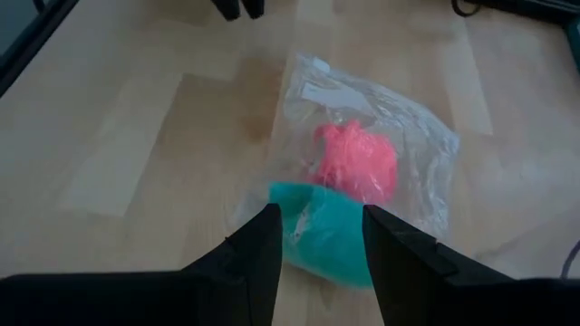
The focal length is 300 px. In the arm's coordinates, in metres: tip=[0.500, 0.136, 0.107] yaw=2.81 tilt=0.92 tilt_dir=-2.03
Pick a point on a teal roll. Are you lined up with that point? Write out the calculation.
Teal roll: pixel (316, 237)
Going straight down, the gripper lands at: (295, 254)
Error right in the picture ≈ 0.010 m
Error up in the picture ≈ 0.008 m
Picture right, in the arm's axes = (cos(yaw), sin(yaw)) = (cos(2.81), sin(2.81)) = (-0.946, 0.326)
Picture up, in the arm's axes = (-sin(yaw), cos(yaw)) = (-0.326, -0.946)
Move = error right * picture right + error up * picture up = 0.010 * (-0.946, 0.326) + 0.008 * (-0.326, -0.946) = (-0.012, -0.004) m
New position = tip + move = (0.500, 0.136) + (-0.012, -0.004) = (0.488, 0.132) m
Distance to move = sqrt((-0.012)^2 + (-0.004)^2) = 0.013 m
Lined up (within 0.02 m)? 0.013 < 0.02, so yes
